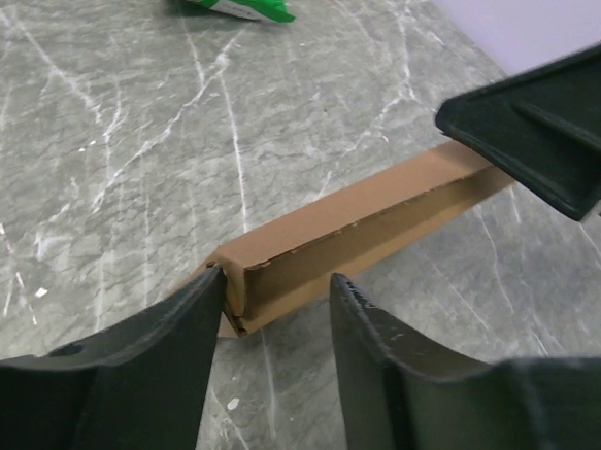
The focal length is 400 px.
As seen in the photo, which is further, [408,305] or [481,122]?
[408,305]

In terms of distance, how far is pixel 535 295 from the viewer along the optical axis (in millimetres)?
358

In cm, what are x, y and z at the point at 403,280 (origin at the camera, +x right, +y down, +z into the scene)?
(8.4, 4.5, 33.0)

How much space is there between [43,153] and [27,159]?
12 mm

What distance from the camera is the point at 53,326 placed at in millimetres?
243

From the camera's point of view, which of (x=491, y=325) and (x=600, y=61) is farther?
(x=491, y=325)

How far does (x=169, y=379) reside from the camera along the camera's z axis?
8.9cm

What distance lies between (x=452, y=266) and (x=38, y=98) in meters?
0.378

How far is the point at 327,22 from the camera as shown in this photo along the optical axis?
50.2 centimetres

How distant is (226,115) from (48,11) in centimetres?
20.6

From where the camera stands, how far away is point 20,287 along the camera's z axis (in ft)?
0.820

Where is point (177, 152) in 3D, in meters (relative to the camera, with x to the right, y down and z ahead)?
(-0.103, -0.061, 0.338)

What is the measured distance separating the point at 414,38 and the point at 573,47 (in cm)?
19.2

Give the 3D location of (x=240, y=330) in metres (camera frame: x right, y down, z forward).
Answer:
(-0.024, 0.043, 0.162)

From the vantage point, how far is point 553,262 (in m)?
0.386

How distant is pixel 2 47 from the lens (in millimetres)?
348

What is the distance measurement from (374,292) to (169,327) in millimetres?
245

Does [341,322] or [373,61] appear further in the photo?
[373,61]

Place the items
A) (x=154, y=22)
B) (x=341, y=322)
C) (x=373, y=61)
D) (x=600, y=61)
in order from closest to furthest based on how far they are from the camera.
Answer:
1. (x=341, y=322)
2. (x=600, y=61)
3. (x=154, y=22)
4. (x=373, y=61)

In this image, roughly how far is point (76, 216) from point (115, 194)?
0.107 ft

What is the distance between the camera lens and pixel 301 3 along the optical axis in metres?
0.510

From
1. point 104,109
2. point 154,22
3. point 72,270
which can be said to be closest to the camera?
point 72,270

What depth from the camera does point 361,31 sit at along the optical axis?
512 mm
